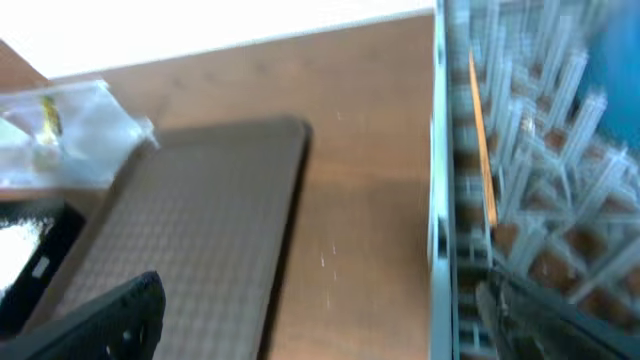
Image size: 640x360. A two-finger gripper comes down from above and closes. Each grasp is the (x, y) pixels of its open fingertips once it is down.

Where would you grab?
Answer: [[496, 161], [543, 171]]

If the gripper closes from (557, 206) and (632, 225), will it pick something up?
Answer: No

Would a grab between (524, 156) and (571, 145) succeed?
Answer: No

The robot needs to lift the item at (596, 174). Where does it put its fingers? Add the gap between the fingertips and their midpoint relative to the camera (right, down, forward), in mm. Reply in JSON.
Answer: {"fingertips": [[567, 175], [638, 191]], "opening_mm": 40, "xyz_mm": [203, 3, 230]}

